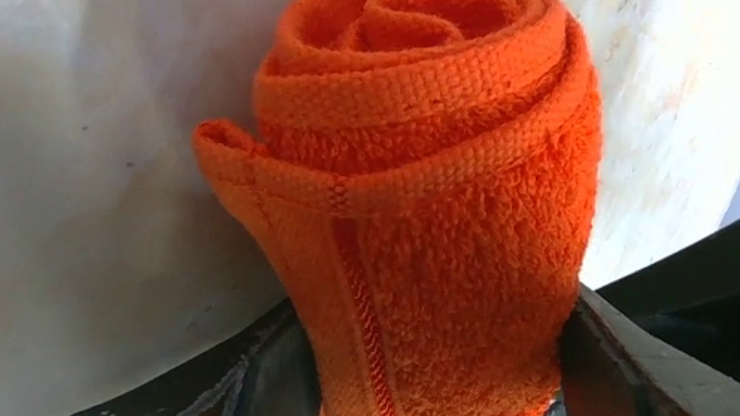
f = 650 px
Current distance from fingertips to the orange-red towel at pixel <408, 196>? roughly 62 mm
